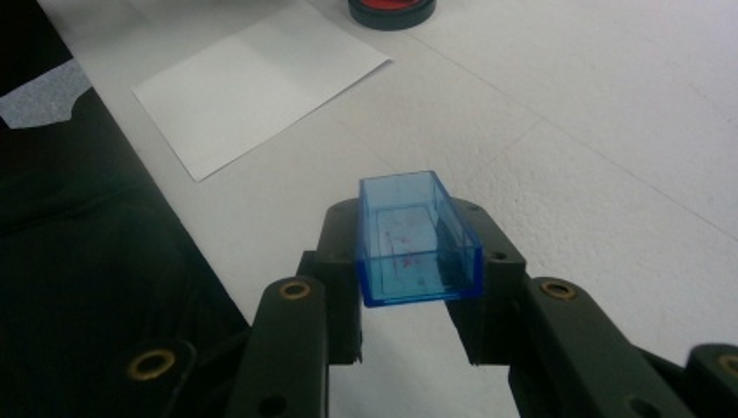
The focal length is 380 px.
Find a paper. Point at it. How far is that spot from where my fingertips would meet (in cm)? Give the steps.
Where the fingertips would meet: pixel (398, 230), depth: about 11.2 cm
Paper: pixel (227, 100), depth: about 25.3 cm
Forward = object depth - fingertip depth = 25.3 - 11.2 = 14.1 cm
Right of the fingertips: about -10.3 cm
Down from the fingertips: about -7.9 cm
Distance = sqrt(forward^2 + right^2 + down^2) = sqrt(14.1^2 + (-10.3)^2 + (-7.9)^2) = 19.2 cm
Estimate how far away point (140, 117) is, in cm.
25.0
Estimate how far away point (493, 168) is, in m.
0.211
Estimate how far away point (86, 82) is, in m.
1.226
